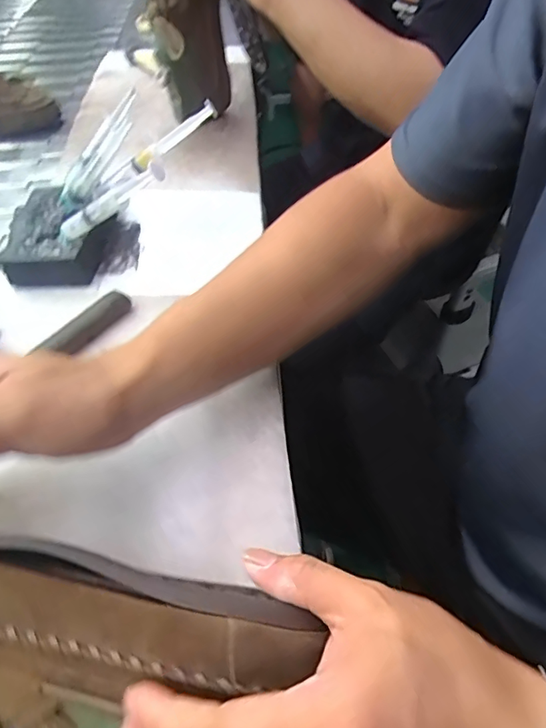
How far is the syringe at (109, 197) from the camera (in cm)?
41.7
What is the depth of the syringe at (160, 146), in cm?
45.5
